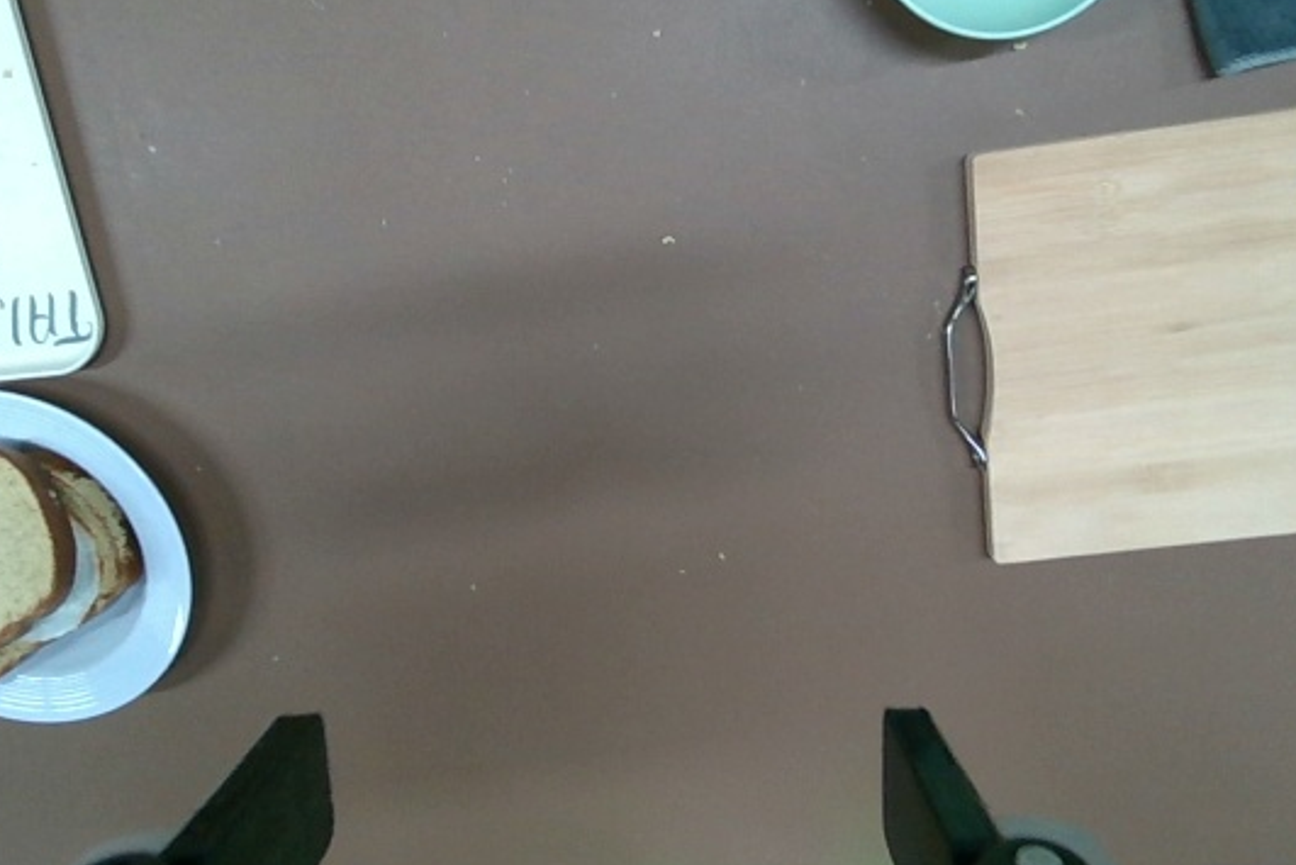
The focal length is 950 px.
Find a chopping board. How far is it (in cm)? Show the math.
Position in the image: (1214, 344)
Edges: (1191, 124), (1233, 536)
Apparent size = √((1233 − 1191)² + (536 − 124)²) = 414 px
Actual size ≈ 23.6 cm
Distance from the camera = focal length × actual size ÷ apparent size = 950 × 23.6 ÷ 414 = 54.2 cm
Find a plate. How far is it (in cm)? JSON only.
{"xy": [93, 671], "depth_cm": 58.7}
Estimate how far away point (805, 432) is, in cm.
54.6
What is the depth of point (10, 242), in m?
0.535
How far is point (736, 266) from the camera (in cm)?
52.1
